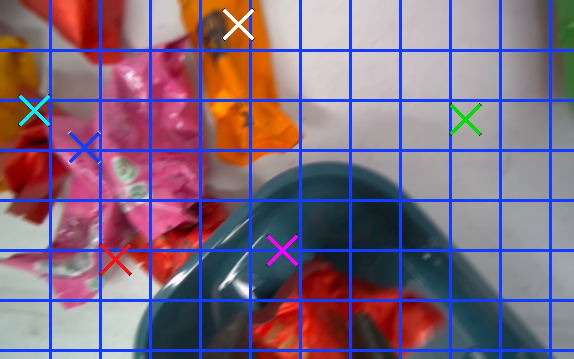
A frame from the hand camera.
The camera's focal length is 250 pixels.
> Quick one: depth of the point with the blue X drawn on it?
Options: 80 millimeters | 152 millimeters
152 millimeters
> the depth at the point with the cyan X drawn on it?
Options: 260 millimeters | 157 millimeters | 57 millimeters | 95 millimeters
157 millimeters
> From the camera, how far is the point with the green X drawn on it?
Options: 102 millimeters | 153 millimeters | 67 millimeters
153 millimeters
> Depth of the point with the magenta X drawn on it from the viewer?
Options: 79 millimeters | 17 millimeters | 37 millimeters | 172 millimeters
172 millimeters
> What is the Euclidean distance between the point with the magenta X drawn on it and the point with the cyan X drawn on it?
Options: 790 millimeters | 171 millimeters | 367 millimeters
171 millimeters
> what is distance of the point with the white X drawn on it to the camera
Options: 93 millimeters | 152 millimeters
152 millimeters
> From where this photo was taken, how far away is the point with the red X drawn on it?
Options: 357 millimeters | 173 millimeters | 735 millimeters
173 millimeters
